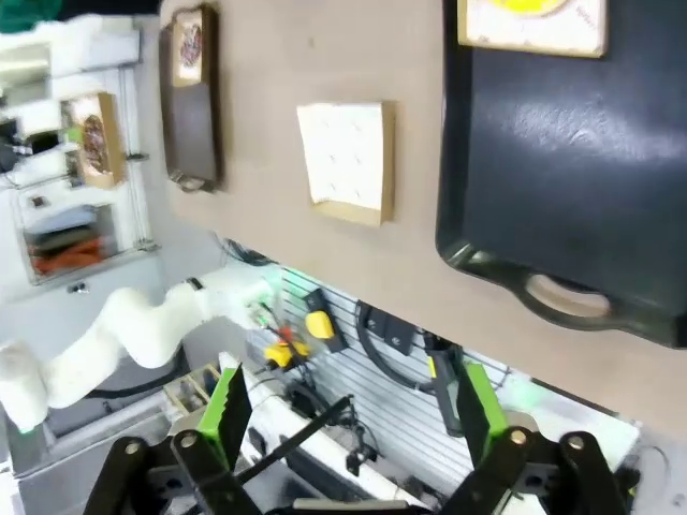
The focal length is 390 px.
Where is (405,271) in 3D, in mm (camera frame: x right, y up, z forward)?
(69, -7, 472)

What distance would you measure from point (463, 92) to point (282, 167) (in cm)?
31.9

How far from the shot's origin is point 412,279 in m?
0.467

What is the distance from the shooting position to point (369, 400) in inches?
33.17

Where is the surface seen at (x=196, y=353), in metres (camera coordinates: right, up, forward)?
(-1.653, -0.949, 3.961)

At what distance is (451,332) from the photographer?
0.447m

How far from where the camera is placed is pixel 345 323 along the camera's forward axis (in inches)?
32.27

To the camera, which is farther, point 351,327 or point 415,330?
point 351,327

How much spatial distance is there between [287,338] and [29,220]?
3.642 meters

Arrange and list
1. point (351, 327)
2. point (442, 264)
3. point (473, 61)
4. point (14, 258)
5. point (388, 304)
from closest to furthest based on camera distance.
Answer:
point (473, 61)
point (442, 264)
point (388, 304)
point (351, 327)
point (14, 258)

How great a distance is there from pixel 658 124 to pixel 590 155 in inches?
2.71

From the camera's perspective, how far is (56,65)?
263.0 cm

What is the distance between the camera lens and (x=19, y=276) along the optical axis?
294.0cm

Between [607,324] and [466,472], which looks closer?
[607,324]

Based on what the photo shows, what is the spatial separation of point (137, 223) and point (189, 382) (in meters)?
1.783

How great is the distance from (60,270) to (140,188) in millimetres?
1245

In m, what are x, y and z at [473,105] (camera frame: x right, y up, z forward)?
(0.120, 0.154, 0.339)

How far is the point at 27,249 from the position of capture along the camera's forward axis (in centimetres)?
296.1

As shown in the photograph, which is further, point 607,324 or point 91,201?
point 91,201

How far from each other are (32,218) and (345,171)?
398.6 cm

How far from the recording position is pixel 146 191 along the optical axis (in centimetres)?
363.2

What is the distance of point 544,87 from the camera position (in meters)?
0.285

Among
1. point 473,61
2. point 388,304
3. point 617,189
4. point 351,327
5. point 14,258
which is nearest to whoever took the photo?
point 617,189
